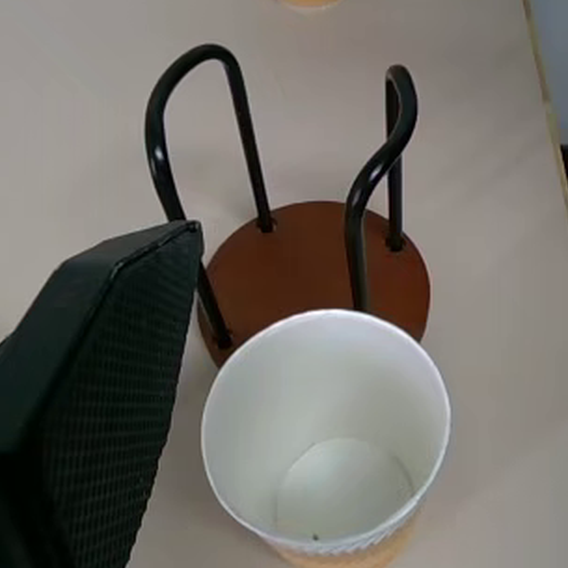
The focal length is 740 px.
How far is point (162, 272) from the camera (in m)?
0.088
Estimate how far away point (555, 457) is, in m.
0.290
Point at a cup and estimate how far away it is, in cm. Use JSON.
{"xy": [326, 410], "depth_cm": 26.3}
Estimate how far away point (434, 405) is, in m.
0.222
